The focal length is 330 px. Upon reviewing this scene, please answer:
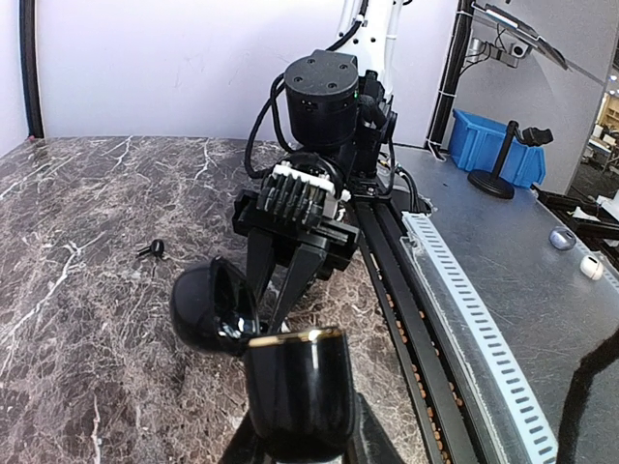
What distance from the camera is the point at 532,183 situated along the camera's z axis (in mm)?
667

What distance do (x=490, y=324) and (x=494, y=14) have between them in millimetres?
642

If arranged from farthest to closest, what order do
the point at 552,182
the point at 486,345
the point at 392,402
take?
1. the point at 552,182
2. the point at 486,345
3. the point at 392,402

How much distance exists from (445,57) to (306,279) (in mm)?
695

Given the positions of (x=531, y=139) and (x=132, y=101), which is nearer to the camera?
(x=531, y=139)

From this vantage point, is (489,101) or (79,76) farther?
(489,101)

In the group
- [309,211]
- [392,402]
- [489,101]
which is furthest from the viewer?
[489,101]

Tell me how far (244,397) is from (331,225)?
0.144 meters

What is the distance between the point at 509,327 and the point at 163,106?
29.93 inches

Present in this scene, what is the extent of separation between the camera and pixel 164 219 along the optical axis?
15.35 inches

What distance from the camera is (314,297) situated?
1.039 feet

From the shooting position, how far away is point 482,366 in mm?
257

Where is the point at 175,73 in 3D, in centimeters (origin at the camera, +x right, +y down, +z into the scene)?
(-27.6, -35.0, 63.4)

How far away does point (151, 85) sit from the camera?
2.104 ft

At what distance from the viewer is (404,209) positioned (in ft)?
1.617

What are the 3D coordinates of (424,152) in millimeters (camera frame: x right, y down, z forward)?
(297, -198, 754)

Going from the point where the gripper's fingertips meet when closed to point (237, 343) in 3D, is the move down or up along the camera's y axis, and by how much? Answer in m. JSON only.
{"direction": "up", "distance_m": 0.031}

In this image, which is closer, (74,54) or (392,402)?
(392,402)

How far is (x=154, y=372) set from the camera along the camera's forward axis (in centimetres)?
22.2

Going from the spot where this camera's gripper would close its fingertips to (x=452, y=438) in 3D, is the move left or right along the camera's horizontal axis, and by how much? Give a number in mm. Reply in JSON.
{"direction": "right", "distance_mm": 112}

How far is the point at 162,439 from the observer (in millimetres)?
180

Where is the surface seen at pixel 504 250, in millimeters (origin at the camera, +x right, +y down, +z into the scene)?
(300, 25, 430)

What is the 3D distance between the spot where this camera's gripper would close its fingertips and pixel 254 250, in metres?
0.157

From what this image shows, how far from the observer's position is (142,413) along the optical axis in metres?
0.192

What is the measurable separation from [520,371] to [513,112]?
0.982 m

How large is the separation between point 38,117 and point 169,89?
0.375m

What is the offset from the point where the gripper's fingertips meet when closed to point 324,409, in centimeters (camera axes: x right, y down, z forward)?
(0.2, -2.2, -3.7)
